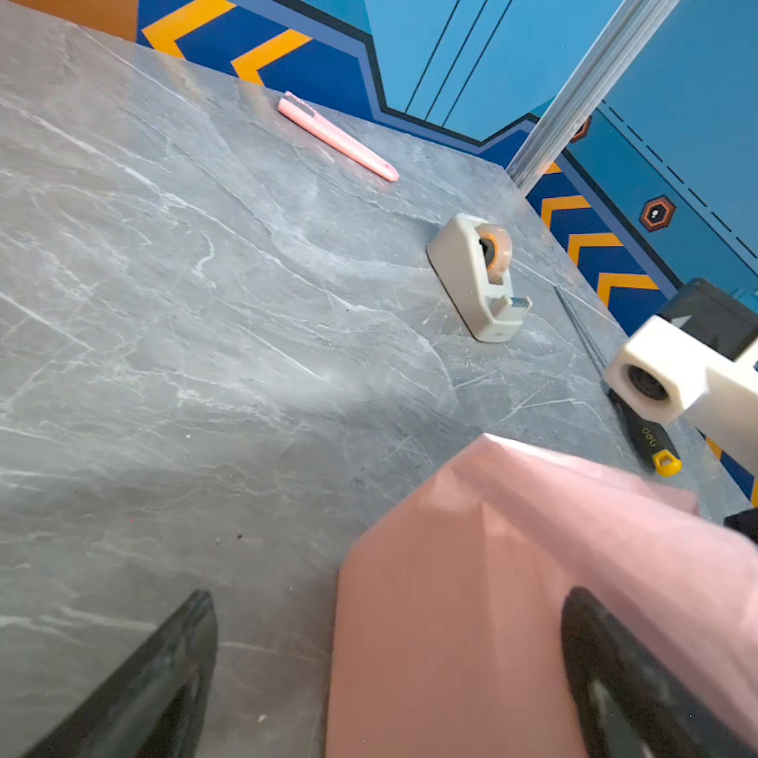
- Suppose a detector swapped the horizontal pixel positions of the beige tape dispenser at (472, 246) and the pink cutter at (295, 108), with x growing rightward. Would the x-value it gives the beige tape dispenser at (472, 246) be too small or too large?
- too small
- To push the pink cutter at (295, 108) away from the beige tape dispenser at (472, 246), should I put my hand on the left or right side of the pink cutter at (295, 108), as seen from the camera?
- right
- Scanning the photo bottom row first and moving up, which gets encountered earlier, the beige tape dispenser at (472, 246) or the pink cutter at (295, 108)?
- the beige tape dispenser
